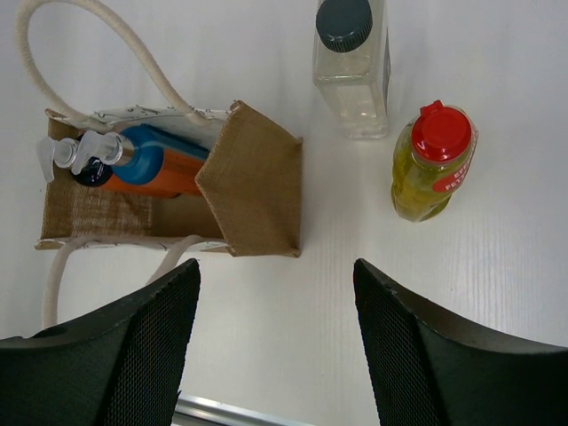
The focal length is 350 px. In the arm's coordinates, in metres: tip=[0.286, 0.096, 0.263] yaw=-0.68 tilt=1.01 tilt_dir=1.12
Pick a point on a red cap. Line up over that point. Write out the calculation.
Red cap: at (442, 129)
Where the gripper would land: (354, 254)
Gap right in the picture ~ 0.072 m
Gap up in the picture ~ 0.066 m
Picture right, in the arm's axes = (cos(yaw), sin(yaw)) = (cos(-0.68), sin(-0.68)) = (0.778, -0.629)
Picture up, in the arm's axes = (-sin(yaw), cos(yaw)) = (0.629, 0.778)
Move = gap right * picture right + gap up * picture up = 0.072 * (0.778, -0.629) + 0.066 * (0.629, 0.778) = (0.098, 0.006) m
Target = tip + move = (0.286, 0.096) + (0.098, 0.006) = (0.384, 0.102) m
Length of the move = sqrt(0.098**2 + 0.006**2) = 0.098 m
Lined up before the move (within 0.02 m)? 0.098 >= 0.02, so no
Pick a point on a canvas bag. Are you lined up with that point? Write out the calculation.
Canvas bag: at (247, 213)
Where the gripper would land: (354, 254)
Gap right in the picture ~ -0.083 m
Gap up in the picture ~ 0.038 m
Picture right, in the arm's axes = (cos(yaw), sin(yaw)) = (cos(-0.68), sin(-0.68)) = (0.778, -0.629)
Picture up, in the arm's axes = (-sin(yaw), cos(yaw)) = (0.629, 0.778)
Move = gap right * picture right + gap up * picture up = -0.083 * (0.778, -0.629) + 0.038 * (0.629, 0.778) = (-0.041, 0.082) m
Target = tip + move = (0.286, 0.096) + (-0.041, 0.082) = (0.245, 0.178) m
Length of the move = sqrt((-0.041)**2 + 0.082**2) = 0.092 m
Lined up (within 0.02 m)? 0.092 >= 0.02, so no
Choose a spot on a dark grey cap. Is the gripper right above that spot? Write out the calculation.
Dark grey cap: at (343, 21)
Where the gripper would land: (354, 254)
Gap right in the picture ~ 0.020 m (measured parallel to the ground, though from here the point appears left of the landing spot)
Gap up in the picture ~ 0.150 m
Picture right, in the arm's axes = (cos(yaw), sin(yaw)) = (cos(-0.68), sin(-0.68)) = (0.778, -0.629)
Picture up, in the arm's axes = (-sin(yaw), cos(yaw)) = (0.629, 0.778)
Move = gap right * picture right + gap up * picture up = 0.020 * (0.778, -0.629) + 0.150 * (0.629, 0.778) = (0.110, 0.104) m
Target = tip + move = (0.286, 0.096) + (0.110, 0.104) = (0.396, 0.200) m
Length of the move = sqrt(0.110**2 + 0.104**2) = 0.151 m
Lined up (within 0.02 m)? 0.151 >= 0.02, so no
